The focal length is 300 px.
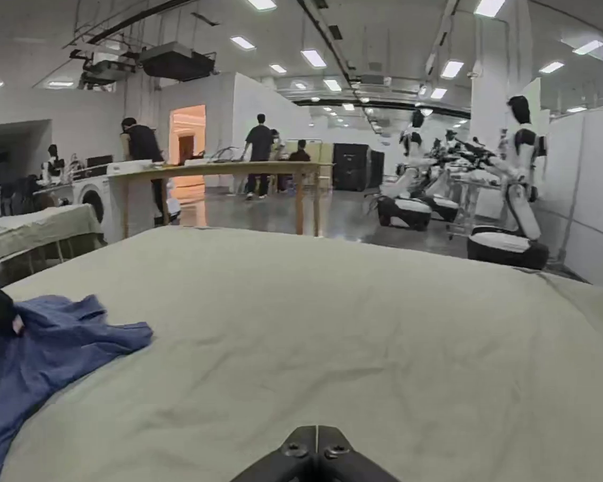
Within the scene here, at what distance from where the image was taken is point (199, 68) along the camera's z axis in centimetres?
632.0

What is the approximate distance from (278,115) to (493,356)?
26.270 feet

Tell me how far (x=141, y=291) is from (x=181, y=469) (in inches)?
19.35

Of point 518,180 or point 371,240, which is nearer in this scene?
point 518,180

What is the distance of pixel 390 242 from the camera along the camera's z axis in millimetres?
3113

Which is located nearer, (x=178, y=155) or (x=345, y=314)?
(x=345, y=314)

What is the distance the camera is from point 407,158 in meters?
3.550

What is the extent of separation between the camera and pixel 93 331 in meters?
0.388

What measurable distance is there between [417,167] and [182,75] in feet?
19.804

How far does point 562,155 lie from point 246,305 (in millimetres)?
3919

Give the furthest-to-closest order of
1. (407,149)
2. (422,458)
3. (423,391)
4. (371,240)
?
(407,149)
(371,240)
(423,391)
(422,458)

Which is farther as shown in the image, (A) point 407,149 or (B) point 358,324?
(A) point 407,149

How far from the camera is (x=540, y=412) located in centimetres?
25.5

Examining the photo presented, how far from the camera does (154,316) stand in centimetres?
50.5

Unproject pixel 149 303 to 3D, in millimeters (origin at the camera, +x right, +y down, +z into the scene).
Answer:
(-313, 115, 560)

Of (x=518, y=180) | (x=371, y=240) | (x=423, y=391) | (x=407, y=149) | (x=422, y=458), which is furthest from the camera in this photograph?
(x=407, y=149)

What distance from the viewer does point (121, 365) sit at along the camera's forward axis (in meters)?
0.355

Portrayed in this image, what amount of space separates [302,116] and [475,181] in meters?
5.325

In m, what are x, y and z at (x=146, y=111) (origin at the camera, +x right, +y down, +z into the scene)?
(-3.938, -3.493, 6.795)

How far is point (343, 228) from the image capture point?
145.50 inches

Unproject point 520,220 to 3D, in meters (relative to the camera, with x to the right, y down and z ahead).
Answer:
(1.792, -0.253, 2.079)

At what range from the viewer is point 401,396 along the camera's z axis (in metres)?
0.311

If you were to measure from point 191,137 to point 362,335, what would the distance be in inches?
310.60
